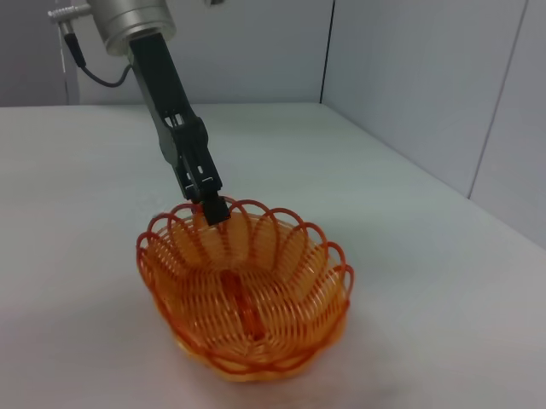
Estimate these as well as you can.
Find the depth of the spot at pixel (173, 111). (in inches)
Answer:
roughly 12.6in
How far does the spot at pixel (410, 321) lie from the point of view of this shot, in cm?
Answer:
roughly 36.4cm
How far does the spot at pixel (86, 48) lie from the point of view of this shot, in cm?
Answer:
roughly 70.9cm
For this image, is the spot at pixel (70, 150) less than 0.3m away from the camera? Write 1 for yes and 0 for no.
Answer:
0
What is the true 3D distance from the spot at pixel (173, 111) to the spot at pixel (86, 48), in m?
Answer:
roughly 0.463m
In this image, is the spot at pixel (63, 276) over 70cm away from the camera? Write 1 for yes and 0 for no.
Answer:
0
